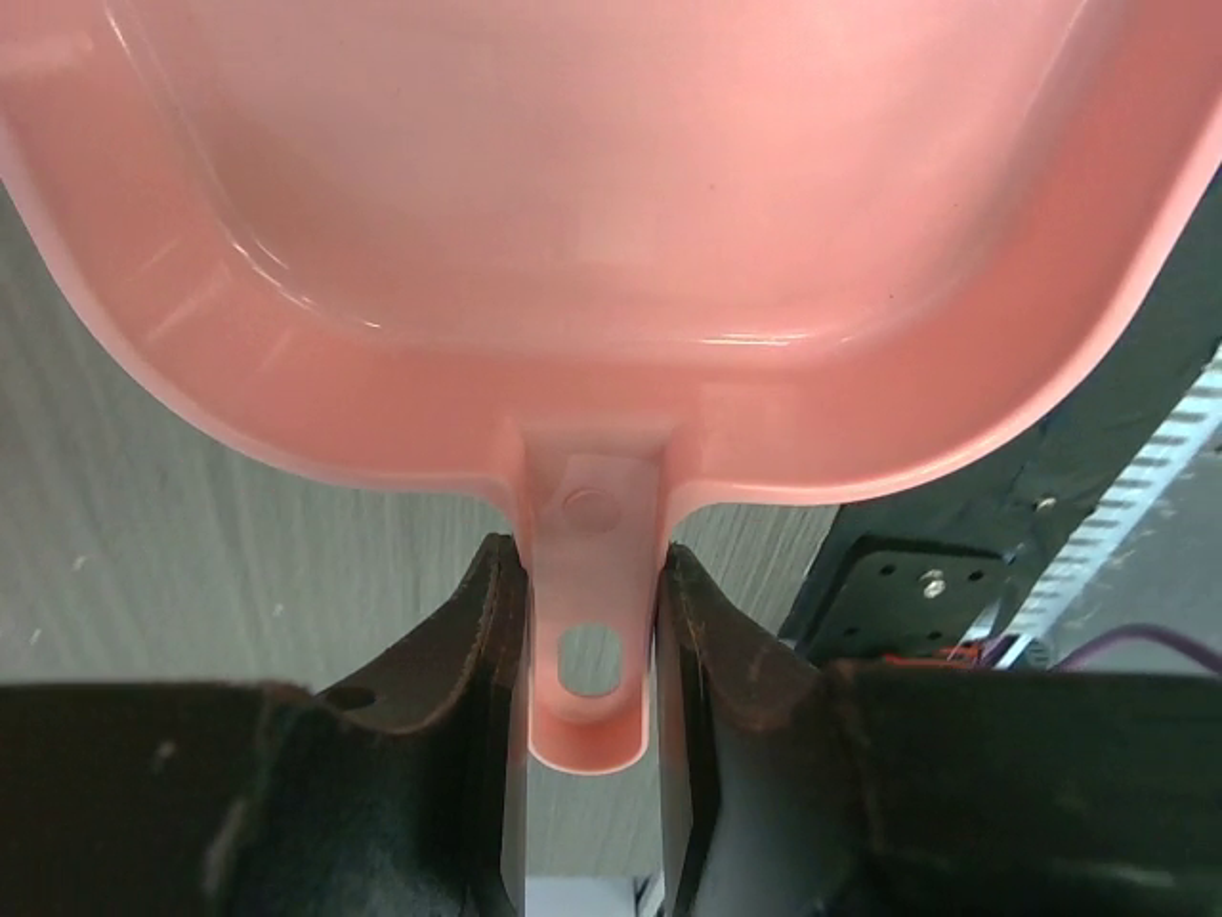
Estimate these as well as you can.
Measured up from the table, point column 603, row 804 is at 0 cm.
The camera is 20 cm above the table.
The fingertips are 10 cm off the table.
